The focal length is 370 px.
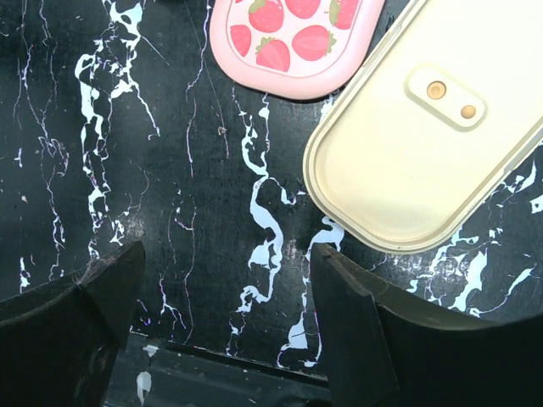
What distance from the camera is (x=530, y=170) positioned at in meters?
0.217

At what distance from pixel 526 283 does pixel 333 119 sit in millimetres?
147

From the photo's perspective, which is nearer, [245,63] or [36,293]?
[36,293]

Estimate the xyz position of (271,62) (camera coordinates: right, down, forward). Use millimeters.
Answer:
(-1, -89, 232)

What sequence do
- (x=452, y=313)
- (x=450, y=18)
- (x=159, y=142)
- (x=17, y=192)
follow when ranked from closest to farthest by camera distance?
(x=452, y=313) → (x=450, y=18) → (x=159, y=142) → (x=17, y=192)

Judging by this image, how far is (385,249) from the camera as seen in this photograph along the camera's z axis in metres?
0.231

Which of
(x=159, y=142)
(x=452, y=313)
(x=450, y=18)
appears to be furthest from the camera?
(x=159, y=142)

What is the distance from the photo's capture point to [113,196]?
0.277 meters

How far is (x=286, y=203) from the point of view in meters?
0.249

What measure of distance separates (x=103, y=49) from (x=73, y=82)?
36mm

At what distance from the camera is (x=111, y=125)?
0.272m

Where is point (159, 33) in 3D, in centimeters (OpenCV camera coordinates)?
(-8.0, -12.1, 25.7)

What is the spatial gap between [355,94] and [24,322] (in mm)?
207

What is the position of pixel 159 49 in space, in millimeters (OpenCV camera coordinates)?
(-80, -110, 258)

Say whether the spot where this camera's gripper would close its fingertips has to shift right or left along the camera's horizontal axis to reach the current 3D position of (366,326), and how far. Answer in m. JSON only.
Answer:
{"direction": "right", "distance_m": 0.041}

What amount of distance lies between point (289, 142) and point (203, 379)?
190 mm

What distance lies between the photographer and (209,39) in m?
0.240

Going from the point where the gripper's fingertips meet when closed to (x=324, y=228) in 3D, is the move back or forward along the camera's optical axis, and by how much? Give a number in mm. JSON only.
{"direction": "forward", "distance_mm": 97}

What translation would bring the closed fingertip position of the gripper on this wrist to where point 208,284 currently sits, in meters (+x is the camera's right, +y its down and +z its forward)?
(-0.027, 0.040, 0.119)

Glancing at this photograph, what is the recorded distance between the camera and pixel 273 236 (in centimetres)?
25.3

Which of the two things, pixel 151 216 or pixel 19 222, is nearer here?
pixel 151 216

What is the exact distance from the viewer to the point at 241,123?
250mm

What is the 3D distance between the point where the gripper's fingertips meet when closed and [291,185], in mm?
109

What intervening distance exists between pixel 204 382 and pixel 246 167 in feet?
0.551

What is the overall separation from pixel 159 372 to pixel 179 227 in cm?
12.1

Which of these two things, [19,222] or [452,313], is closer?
[452,313]

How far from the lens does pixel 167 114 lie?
26.1 cm
